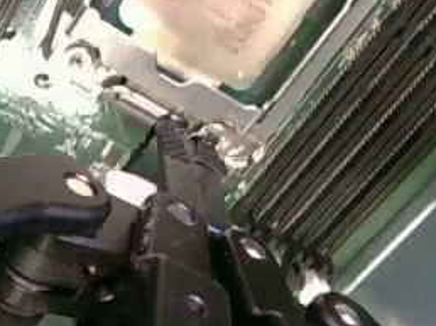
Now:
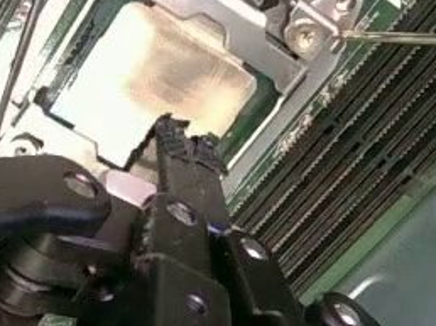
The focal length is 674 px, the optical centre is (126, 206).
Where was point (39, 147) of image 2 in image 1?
[95, 57]
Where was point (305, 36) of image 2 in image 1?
out of view
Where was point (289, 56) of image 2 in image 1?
out of view
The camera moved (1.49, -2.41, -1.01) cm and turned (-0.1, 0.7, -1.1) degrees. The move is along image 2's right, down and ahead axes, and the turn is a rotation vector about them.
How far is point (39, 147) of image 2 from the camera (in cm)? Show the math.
In image 1: (95, 57)
Lens distortion: small
With the camera's turn undone = (95, 57) rotated by (0.1, -0.7, 1.1) degrees = (90, 55)
Parallax in y = 55 − 147 = -92 px
Pixels from centre = 55 − 206 = -151 px
Depth = (focal length × move down − pixels from centre × move ahead) / parallax = (674 × (-2.41) − (-151) × (-1.01)) / (-92) = (-1624.34 − 152.51) / (-92) = -1776.85 / (-92) = 19.3 cm
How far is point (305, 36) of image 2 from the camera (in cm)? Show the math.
In image 1: out of view, so can't triangulate
Estimated depth ≈ 17.6 cm
